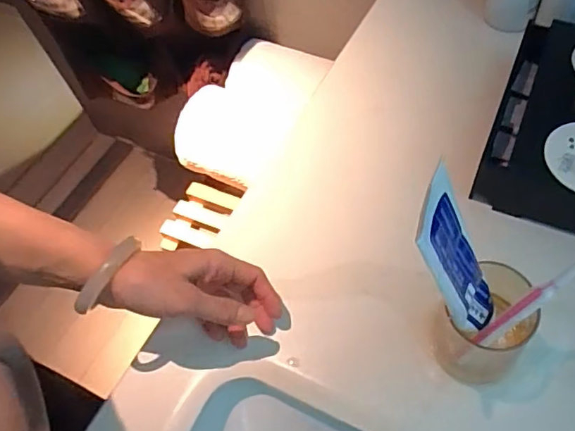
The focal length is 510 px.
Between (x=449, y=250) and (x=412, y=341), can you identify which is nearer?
(x=449, y=250)

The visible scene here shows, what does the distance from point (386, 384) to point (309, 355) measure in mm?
72

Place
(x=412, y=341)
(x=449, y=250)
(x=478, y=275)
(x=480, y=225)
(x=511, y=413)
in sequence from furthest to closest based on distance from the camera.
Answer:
(x=480, y=225), (x=412, y=341), (x=511, y=413), (x=478, y=275), (x=449, y=250)

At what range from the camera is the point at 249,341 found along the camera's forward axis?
466 mm

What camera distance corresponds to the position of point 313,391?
1.457ft

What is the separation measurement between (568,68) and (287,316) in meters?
0.386

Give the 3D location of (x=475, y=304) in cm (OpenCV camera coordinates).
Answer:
(14.7, 6.8, 38.0)

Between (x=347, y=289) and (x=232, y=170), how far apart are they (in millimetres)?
468

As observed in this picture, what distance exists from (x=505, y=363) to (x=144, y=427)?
0.304 m

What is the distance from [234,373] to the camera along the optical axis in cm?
45.9

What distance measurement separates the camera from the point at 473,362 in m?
0.419

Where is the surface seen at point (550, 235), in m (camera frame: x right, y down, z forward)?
(0.261, 0.020, 0.475)

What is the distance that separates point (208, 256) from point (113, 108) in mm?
1423

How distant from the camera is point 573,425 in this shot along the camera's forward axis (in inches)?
15.73

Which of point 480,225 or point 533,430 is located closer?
point 533,430

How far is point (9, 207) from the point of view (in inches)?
15.37

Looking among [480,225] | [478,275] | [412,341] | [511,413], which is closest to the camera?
[478,275]

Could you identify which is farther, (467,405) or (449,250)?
(467,405)

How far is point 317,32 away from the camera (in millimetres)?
924

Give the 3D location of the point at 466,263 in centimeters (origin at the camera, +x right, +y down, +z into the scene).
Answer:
(12.4, 3.2, 33.9)

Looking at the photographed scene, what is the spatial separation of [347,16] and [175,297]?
66.4cm

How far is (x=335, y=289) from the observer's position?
49.0 cm

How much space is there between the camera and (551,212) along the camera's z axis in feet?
1.540
